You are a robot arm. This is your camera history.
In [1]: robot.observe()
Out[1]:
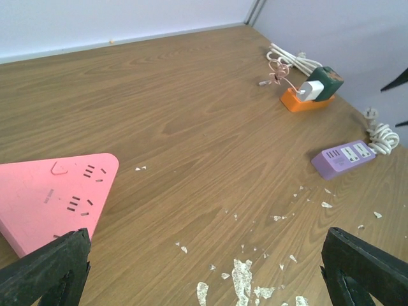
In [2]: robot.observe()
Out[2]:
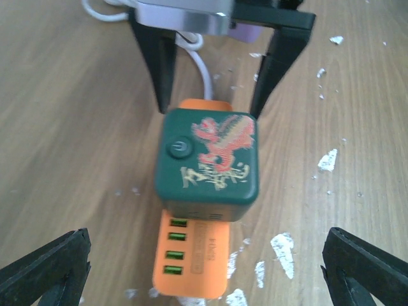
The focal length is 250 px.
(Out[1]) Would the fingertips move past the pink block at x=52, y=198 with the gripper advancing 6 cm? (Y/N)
N
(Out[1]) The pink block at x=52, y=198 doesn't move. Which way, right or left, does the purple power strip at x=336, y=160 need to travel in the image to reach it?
left
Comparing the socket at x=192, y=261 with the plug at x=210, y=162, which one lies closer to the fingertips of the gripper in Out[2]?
the plug
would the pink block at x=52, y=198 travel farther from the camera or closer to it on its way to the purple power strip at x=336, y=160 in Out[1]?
farther
